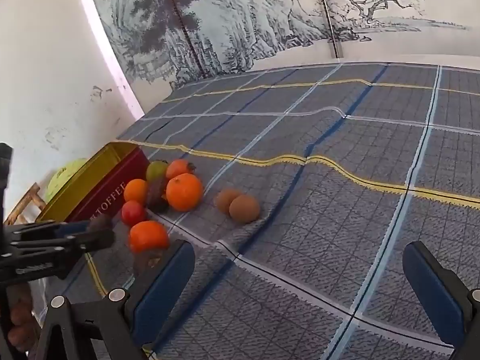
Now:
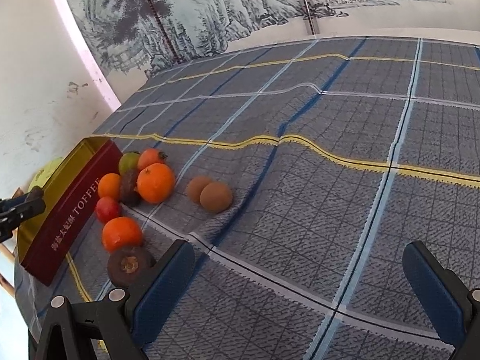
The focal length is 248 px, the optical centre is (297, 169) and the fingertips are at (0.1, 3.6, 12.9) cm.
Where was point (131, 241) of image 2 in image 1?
[158, 244]
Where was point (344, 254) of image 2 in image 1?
[363, 266]
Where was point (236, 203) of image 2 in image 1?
[264, 216]
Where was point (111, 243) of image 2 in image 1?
[138, 245]
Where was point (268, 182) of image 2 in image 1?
[295, 199]
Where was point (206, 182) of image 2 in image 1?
[236, 195]
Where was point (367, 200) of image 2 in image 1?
[385, 219]
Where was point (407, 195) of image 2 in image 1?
[421, 215]
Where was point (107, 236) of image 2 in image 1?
[134, 237]
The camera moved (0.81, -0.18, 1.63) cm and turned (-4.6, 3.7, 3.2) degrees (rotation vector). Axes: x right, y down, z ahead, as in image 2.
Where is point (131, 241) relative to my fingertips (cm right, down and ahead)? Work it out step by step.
Same point in image 1: (158, 244)
Lens distortion: too large to triangulate
Depth ≈ 16.3 cm
Right of the camera ≈ -13.6 cm
Down from the camera ≈ 5.9 cm
Offset = (right, down, depth) − fingertips = (-13.6, 5.9, 16.3) − (0.1, 3.6, 12.9) = (-13.7, 2.3, 3.4) cm
Between the fingers? no
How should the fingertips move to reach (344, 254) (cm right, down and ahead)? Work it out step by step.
Same point in image 1: (363, 266)
Lens distortion: too large to triangulate
Depth ≈ 14.0 cm
Right of the camera ≈ 2.8 cm
Down from the camera ≈ 5.1 cm
Offset = (right, down, depth) − fingertips = (2.8, 5.1, 14.0) − (0.1, 3.6, 12.9) = (2.7, 1.5, 1.1) cm
Between the fingers? maybe
